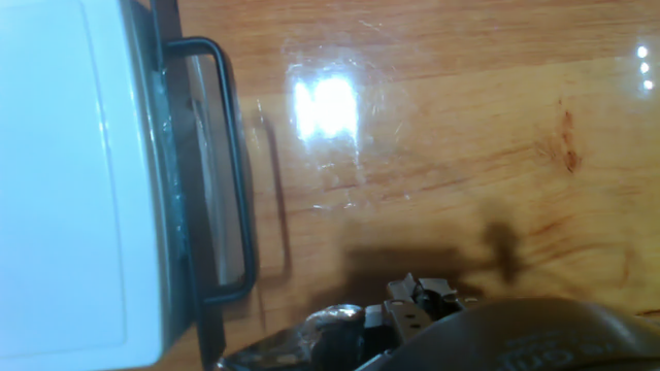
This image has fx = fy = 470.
So which is further, the surface at [513, 282] or the drawer near [173, 175]? -> the surface at [513, 282]
So how far away from us is the surface at [182, 210] in this picture in centimetres? -> 22.8 cm
the depth at the surface at [236, 77] in centimetres? -> 39.8 cm
how far away is the drawer near [173, 175] from the surface at [167, 86]
Answer in centimetres. -> 4.4 cm
